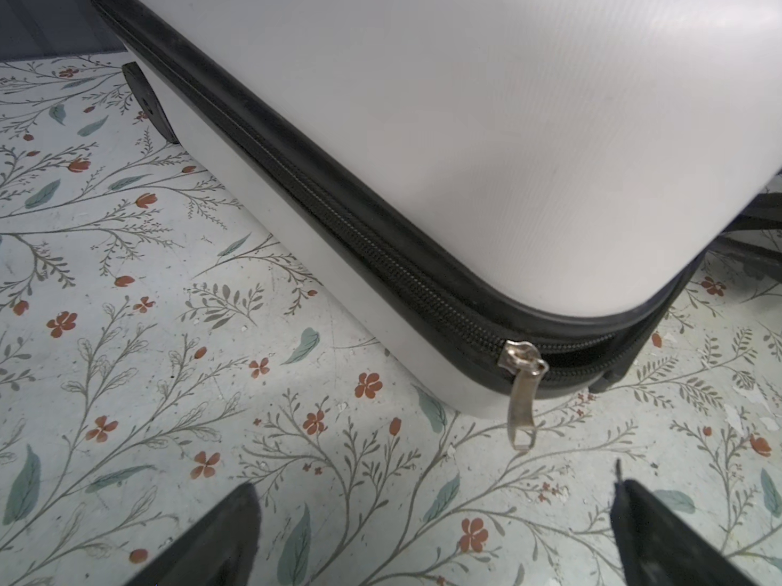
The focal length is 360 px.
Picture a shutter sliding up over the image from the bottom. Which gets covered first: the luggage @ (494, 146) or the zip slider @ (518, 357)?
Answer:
the zip slider
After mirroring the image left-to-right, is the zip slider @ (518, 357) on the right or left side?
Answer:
left
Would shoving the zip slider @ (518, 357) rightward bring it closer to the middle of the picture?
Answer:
no
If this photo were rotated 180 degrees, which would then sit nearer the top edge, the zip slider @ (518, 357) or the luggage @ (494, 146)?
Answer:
the zip slider
